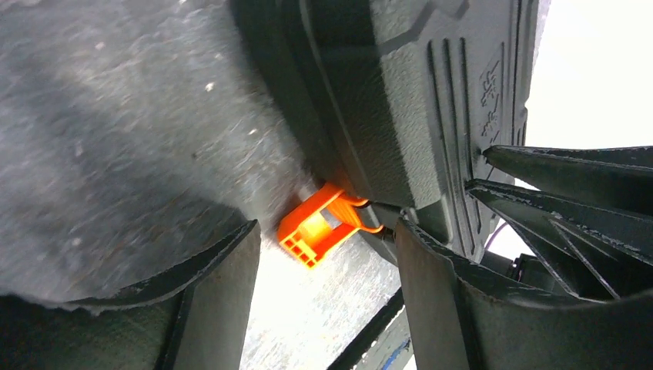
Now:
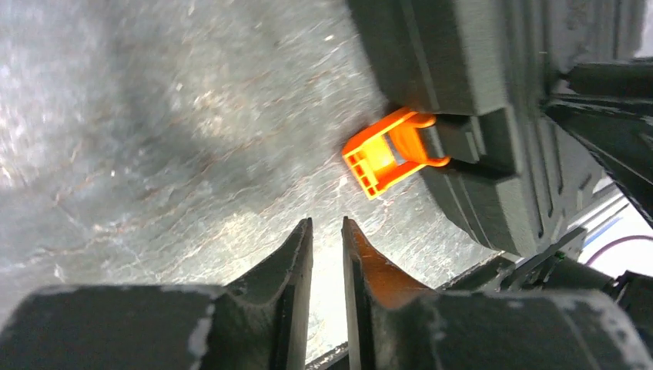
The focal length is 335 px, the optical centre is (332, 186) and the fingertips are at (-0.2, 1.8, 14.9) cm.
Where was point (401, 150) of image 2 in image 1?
[334, 213]
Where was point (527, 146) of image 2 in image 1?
[457, 217]
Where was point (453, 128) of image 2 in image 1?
[389, 210]
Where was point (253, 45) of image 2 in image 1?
[167, 166]
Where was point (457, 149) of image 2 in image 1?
[393, 223]
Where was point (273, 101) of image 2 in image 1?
[198, 215]
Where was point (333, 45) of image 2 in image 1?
[258, 137]
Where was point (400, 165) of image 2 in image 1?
[335, 228]
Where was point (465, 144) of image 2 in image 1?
[402, 224]
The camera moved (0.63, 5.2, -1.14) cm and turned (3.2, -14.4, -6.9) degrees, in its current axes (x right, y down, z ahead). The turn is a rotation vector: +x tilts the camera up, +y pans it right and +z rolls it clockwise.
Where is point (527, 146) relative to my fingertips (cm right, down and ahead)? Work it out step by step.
In image 1: (457, 217)
Lens distortion: small
With the camera's turn undone = (457, 217) rotated by (-3.2, 14.4, 6.9) degrees = (560, 264)
Shift in y = 264 − 146 = 118 px
Pixels from centre = 264 − 186 = 78 px
Depth = (focal length × move down − pixels from centre × move ahead) ÷ shift = (335 × 5.2 − 78 × (-1.14)) ÷ 118 = (1742 − (-88.92)) ÷ 118 = 1830.92 ÷ 118 = 15.5 cm
Right of the camera ≈ 9.2 cm
Down from the camera ≈ -1.9 cm
Offset = (right, down, depth) − fingertips = (9.2, -1.9, 15.5) − (-0.2, 1.8, 14.9) = (9.4, -3.7, 0.6) cm
Between the fingers? no
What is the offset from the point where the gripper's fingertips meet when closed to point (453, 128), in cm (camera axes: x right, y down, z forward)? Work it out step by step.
In image 1: (389, 210)
Lens distortion: small
With the camera's turn undone = (389, 210) rotated by (-3.2, 14.4, 6.9) degrees = (477, 244)
Shift in y = 244 − 128 = 116 px
Pixels from centre = 244 − 186 = 58 px
Depth = (focal length × move down − pixels from centre × move ahead) ÷ shift = (335 × 5.2 − 58 × (-1.14)) ÷ 116 = (1742 − (-66.12)) ÷ 116 = 1808.12 ÷ 116 = 15.6 cm
Right of the camera = (x − centre x) × depth ÷ focal length = (453 − 332) × 15.6 ÷ 335 = 5.6 cm
Down from the camera = (y − centre y) × depth ÷ focal length = (128 − 186) × 15.6 ÷ 335 = -2.7 cm
Offset = (right, down, depth) − fingertips = (5.6, -2.7, 15.6) − (-0.2, 1.8, 14.9) = (5.8, -4.5, 0.7) cm
Between the fingers? no
